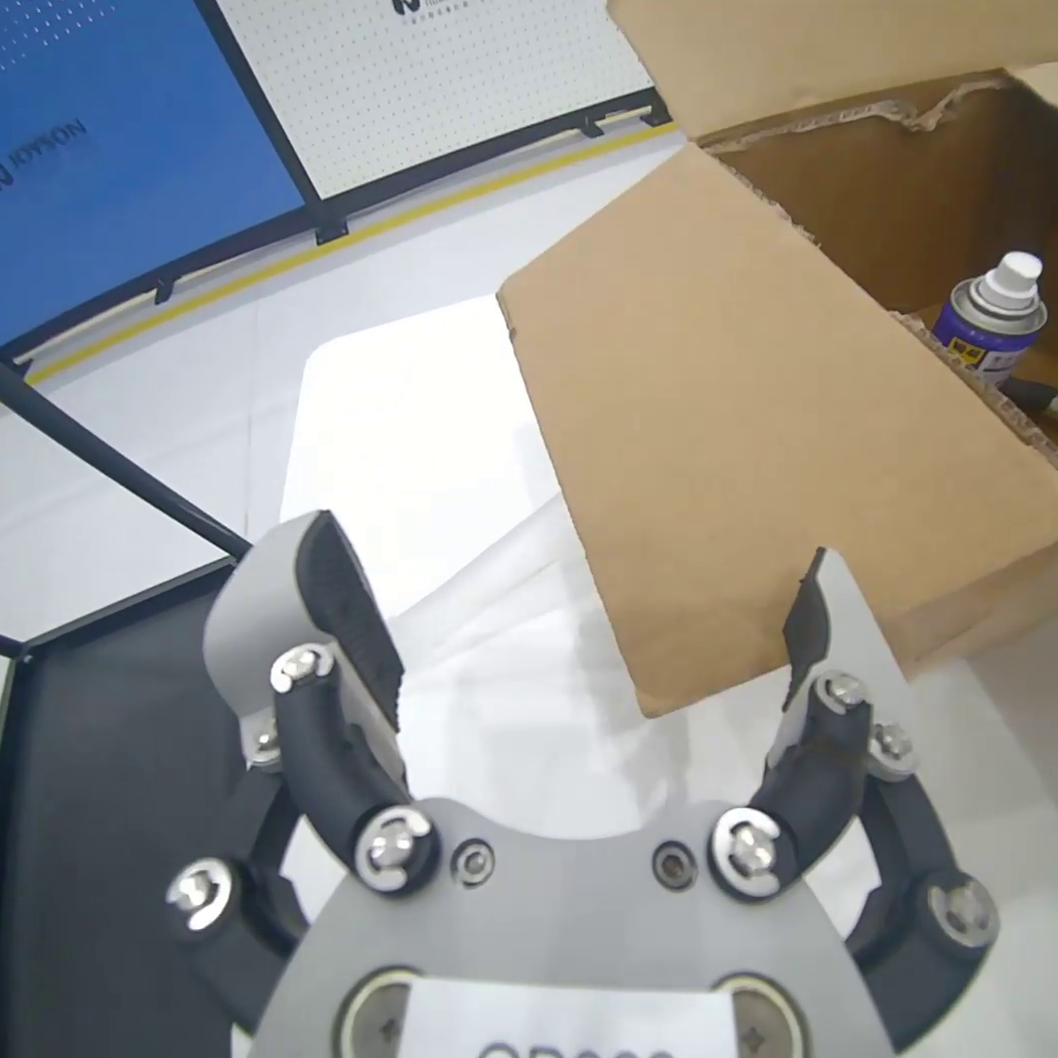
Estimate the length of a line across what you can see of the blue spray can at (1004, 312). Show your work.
Actual size ≈ 4.3 cm
Edges: (962, 281), (1036, 337)
Size in pixels = √((1036 - 962)² + (337 - 281)²) = 93 px
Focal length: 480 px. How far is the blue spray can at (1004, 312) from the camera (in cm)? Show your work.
Distance = focal length × actual size / size in pixels = 480 × 4.3 / 93 = 22.2 cm
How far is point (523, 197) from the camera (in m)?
1.817
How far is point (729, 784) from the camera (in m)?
0.226
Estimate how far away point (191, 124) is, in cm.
150.7
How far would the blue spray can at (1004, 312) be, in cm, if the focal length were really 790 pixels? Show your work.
Distance = focal length × actual size / size in pixels = 790 × 4.3 / 93 = 36.5 cm
